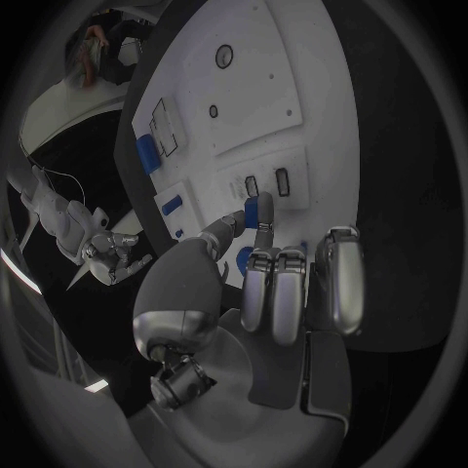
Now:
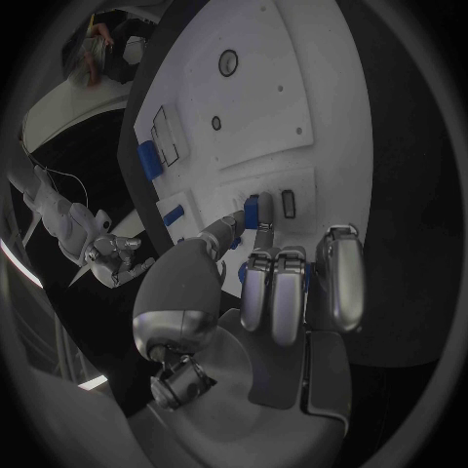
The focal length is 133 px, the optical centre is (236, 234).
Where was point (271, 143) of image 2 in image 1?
[264, 126]
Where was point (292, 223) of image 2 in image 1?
[287, 201]
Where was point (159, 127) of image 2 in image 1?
[158, 119]
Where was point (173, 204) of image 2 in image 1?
[171, 195]
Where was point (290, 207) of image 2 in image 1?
[284, 185]
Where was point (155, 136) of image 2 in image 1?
[154, 129]
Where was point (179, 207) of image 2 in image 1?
[177, 197]
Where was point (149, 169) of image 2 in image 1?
[147, 161]
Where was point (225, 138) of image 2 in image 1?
[222, 125]
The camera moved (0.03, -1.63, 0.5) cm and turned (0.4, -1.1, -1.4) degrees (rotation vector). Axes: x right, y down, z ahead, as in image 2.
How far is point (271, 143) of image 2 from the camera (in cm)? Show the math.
In image 1: (264, 126)
Lens distortion: too large to triangulate
Depth ≈ 9.9 cm
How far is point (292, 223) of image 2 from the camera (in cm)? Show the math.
In image 1: (287, 201)
Lens distortion: too large to triangulate
Depth ≈ 12.2 cm
